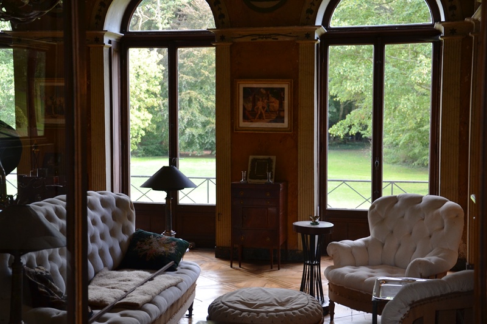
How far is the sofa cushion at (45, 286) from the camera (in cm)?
166.5
